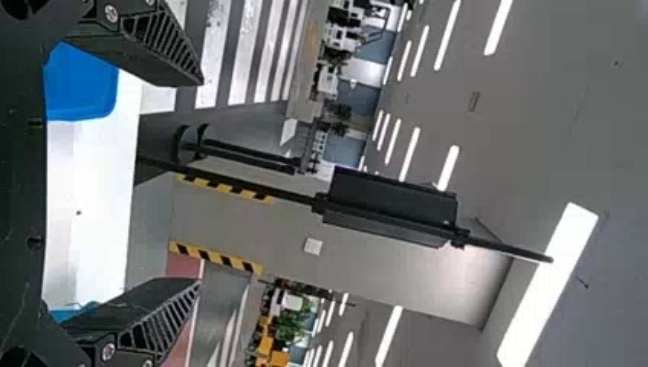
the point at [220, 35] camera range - 2.66 m.
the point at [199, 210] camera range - 2.58 m.
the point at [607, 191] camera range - 1.84 m.
